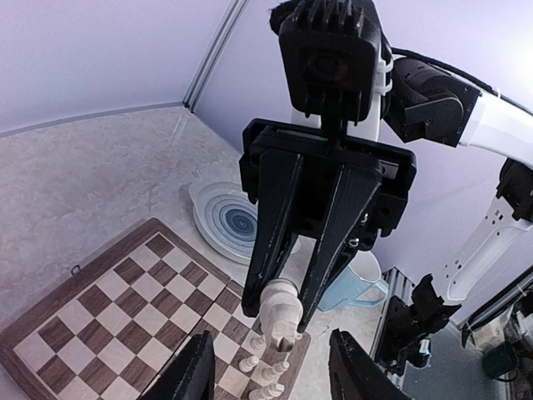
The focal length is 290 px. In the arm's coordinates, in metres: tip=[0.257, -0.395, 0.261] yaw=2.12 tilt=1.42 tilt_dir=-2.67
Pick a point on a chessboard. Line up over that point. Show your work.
Chessboard: at (104, 335)
Where the gripper would land: (270, 346)
Offset right in the picture ≈ -0.070 m
Offset up in the picture ≈ 0.077 m
Picture right, in the arm's axes = (cos(yaw), sin(yaw)) = (cos(2.12), sin(2.12)) = (-0.522, 0.853)
Picture up, in the arm's axes = (-sin(yaw), cos(yaw)) = (-0.853, -0.522)
Move = offset right × picture right + offset up × picture up = -0.070 × (-0.522, 0.853) + 0.077 × (-0.853, -0.522) = (-0.029, -0.100) m
New position = tip + move = (0.257, -0.395) + (-0.029, -0.100) = (0.228, -0.495) m
Length of the move = √((-0.029)² + (-0.100)²) = 0.104 m
Lined up to begin with (within 0.02 m)? 0.104 ≥ 0.02, so no
